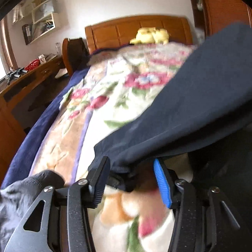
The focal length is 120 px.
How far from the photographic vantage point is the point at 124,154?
12.4cm

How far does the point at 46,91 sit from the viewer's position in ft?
3.137

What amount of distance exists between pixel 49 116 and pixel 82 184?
0.399 metres

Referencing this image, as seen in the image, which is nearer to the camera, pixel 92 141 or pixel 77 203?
pixel 77 203

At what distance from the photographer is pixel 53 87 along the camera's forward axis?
969mm

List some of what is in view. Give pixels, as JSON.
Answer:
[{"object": "wooden desk", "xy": [8, 108]}, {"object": "sleeve cuff", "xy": [123, 172]}]

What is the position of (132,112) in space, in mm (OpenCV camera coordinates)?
(17, -33, 299)

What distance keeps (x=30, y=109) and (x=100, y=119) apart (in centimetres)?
95.6

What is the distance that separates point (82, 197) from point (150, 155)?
71mm

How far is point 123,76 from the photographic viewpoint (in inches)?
20.30

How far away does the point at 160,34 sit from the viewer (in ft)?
3.145

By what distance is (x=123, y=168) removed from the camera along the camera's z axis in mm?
127

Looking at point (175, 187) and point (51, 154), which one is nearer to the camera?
point (175, 187)

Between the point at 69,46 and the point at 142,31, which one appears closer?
the point at 69,46

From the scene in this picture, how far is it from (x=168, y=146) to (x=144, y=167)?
3.90 inches

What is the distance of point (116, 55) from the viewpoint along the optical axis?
38.70 inches

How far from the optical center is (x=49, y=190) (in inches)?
2.41

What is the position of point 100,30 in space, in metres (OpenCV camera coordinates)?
(-0.328, -1.179, 1.111)
